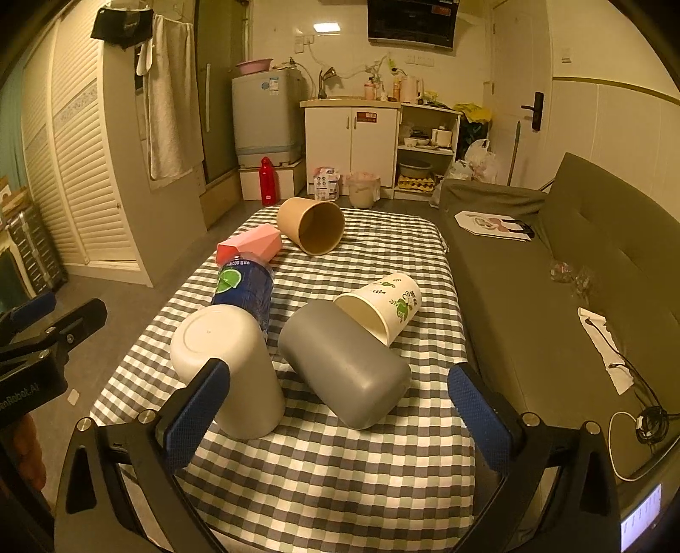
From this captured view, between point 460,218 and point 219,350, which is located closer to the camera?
point 219,350

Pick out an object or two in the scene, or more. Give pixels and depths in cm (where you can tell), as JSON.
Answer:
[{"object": "pink cup", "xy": [250, 245], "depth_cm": 33.9}, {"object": "white cup", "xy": [233, 364]}, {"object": "grey sofa", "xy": [574, 298]}, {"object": "printed paper cup", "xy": [383, 304], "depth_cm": 23.2}, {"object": "checked table", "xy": [340, 468], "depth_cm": 17.2}, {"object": "grey cup", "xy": [344, 366], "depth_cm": 18.6}]

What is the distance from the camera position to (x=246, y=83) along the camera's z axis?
4.720ft

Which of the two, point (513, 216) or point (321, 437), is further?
point (513, 216)

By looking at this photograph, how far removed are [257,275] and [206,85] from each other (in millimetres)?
1829

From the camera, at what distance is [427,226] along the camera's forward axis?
510 millimetres

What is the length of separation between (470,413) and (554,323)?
0.729 metres

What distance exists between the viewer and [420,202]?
2004mm

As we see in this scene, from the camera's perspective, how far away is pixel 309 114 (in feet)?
5.522

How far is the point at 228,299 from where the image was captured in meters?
0.238

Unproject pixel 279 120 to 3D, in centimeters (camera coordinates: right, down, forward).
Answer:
(-45.1, -122.6, 163.4)

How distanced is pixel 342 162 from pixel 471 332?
1.675m

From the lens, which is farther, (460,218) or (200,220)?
(200,220)

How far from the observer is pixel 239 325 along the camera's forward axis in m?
0.160

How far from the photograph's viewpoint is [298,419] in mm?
208

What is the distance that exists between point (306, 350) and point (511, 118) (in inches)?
80.96

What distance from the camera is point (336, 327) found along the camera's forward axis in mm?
211

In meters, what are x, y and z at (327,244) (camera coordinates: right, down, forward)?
(-0.022, -0.069, 0.433)
